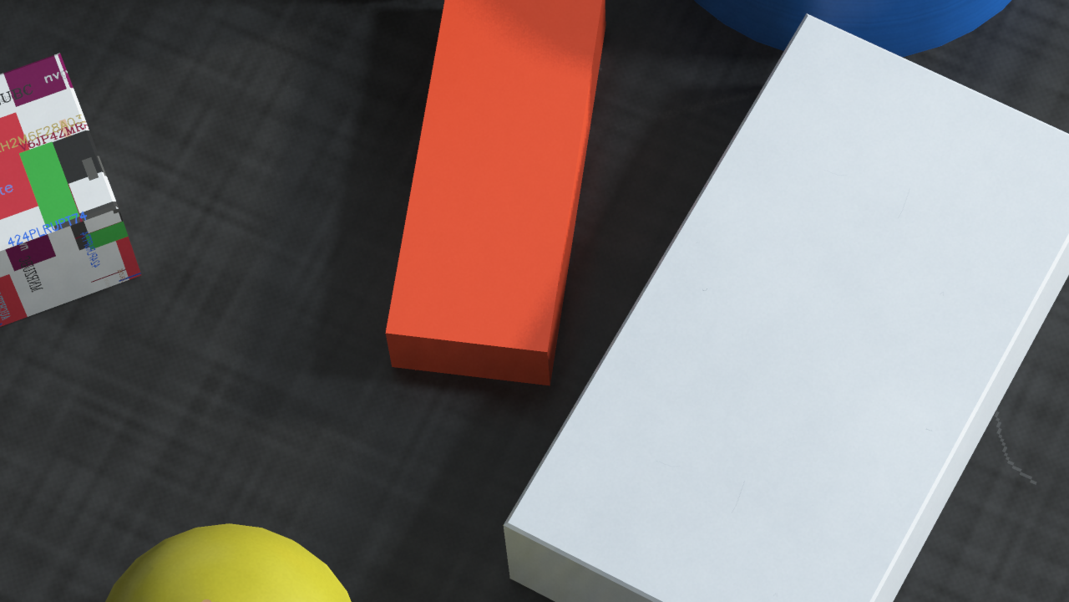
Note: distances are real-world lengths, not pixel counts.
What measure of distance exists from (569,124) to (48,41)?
0.142m

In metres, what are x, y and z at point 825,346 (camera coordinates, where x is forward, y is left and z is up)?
(0.778, -0.068, -0.011)

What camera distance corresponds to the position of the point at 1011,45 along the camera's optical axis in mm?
852

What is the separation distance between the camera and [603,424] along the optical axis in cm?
77.1

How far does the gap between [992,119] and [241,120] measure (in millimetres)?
192

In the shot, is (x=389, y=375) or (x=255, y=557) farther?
(x=389, y=375)

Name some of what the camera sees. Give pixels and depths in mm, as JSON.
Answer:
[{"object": "block", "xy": [496, 189], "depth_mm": 817}]

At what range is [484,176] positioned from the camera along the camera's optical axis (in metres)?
0.818

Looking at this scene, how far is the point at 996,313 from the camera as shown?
78.0 cm

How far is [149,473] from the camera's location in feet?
2.661

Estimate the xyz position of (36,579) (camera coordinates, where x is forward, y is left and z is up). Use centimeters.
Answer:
(80.1, 12.0, -6.7)

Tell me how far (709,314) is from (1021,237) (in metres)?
0.077

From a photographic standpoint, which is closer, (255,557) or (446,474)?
(255,557)

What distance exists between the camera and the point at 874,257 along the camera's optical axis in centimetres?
78.7

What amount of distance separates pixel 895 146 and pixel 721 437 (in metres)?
0.087

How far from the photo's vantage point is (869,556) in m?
0.756

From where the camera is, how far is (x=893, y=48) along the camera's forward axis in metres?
0.846
